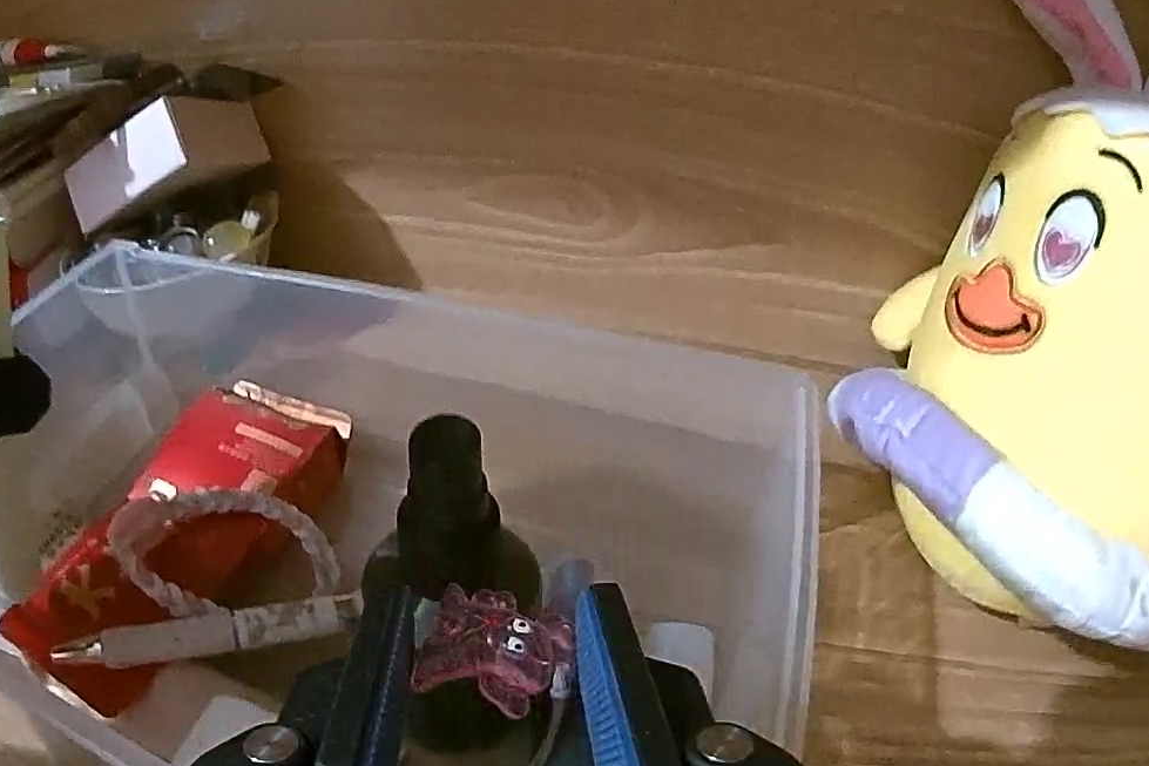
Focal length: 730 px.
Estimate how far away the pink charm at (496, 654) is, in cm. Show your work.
True size ≈ 1.9 cm
Endpoints: (483, 702), (513, 599)
Size in pixels = √((513 - 483)² + (702 - 599)²) = 107 px
Distance = focal length × true size / size in pixels = 730 × 1.9 / 107 = 13.0 cm
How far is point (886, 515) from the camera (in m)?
0.25
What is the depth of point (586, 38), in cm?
26.3
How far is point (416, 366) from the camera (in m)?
0.24
